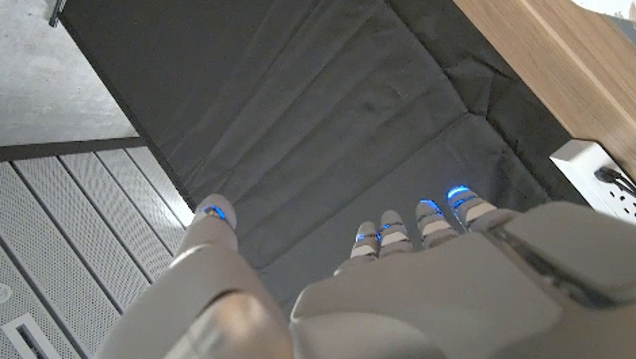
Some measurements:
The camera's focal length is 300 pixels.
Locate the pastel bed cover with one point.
Not found.

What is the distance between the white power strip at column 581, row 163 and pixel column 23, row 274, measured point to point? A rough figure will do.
63 inches.

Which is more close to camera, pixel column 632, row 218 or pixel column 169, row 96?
Pixel column 632, row 218.

